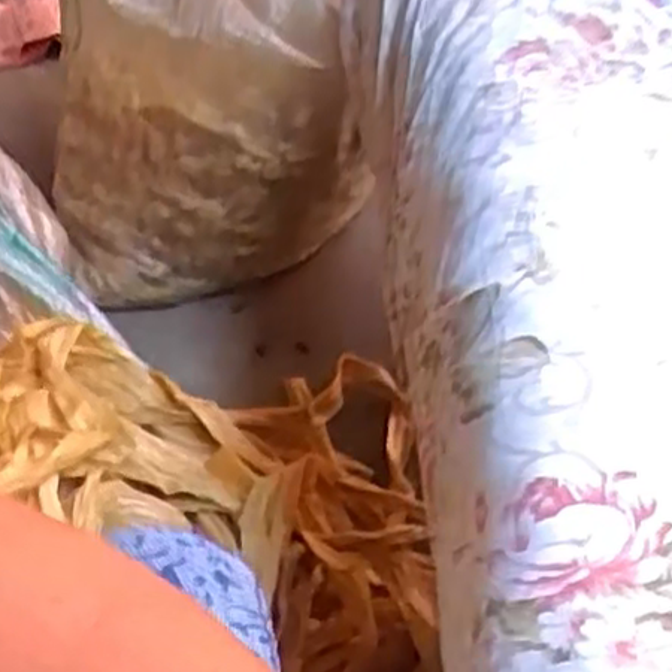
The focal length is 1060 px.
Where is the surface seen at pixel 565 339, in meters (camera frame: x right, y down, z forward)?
(0.110, 0.003, 0.543)

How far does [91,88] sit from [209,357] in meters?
0.28

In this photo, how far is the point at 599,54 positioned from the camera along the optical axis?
776mm

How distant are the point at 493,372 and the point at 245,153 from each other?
19.51 inches

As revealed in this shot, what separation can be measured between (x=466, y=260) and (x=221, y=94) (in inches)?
16.70

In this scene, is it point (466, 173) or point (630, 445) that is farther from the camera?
point (466, 173)

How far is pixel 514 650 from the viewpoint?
0.43 meters

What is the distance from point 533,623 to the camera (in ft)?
1.41

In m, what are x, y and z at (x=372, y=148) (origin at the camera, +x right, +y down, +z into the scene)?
(0.031, -0.175, 1.034)

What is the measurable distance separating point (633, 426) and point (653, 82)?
340 millimetres

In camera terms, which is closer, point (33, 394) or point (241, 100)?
point (33, 394)

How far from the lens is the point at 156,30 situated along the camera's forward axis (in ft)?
3.17

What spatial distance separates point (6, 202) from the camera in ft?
3.04

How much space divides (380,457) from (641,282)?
433 mm

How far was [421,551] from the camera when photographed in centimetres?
82.9

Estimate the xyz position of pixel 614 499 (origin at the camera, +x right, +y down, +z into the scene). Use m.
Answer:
(0.115, 0.070, 0.463)

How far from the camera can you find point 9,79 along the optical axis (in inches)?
54.47

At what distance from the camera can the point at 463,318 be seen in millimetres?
607

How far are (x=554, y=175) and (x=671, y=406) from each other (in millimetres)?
199

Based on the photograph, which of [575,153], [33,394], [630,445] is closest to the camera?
[630,445]

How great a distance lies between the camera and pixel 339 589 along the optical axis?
2.498ft

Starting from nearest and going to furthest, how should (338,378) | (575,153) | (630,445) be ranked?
(630,445) → (575,153) → (338,378)

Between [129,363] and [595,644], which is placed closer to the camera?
[595,644]
